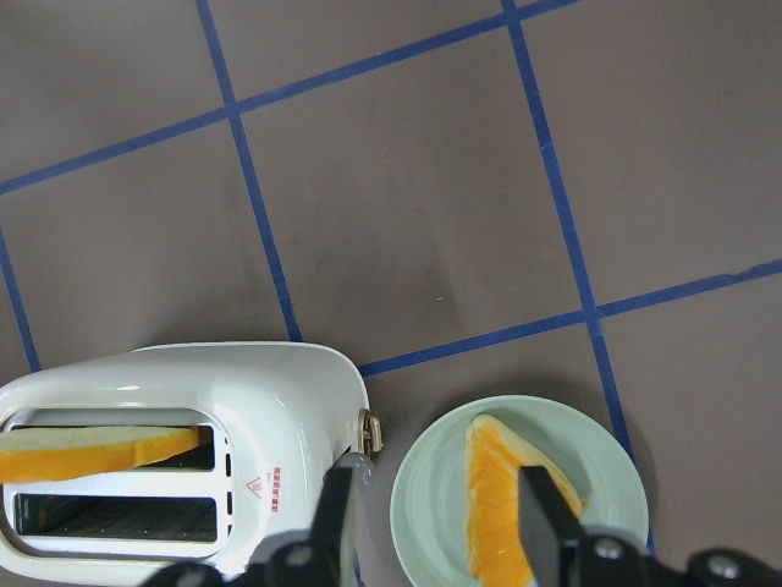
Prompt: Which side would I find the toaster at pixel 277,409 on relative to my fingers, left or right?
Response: Left

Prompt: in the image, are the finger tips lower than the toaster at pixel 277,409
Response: Yes

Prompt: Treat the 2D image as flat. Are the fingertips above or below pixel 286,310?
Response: Below

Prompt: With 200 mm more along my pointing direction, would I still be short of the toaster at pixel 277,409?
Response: No

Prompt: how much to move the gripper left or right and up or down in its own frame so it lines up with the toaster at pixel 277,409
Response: 77 mm to the left; 24 mm down

